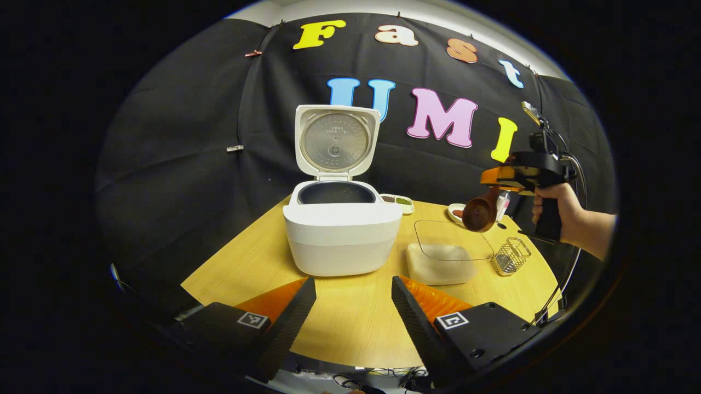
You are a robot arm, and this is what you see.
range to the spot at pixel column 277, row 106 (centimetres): 74.7
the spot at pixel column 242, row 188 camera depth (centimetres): 89.6
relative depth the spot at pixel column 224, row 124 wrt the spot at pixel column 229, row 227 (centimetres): -20.4
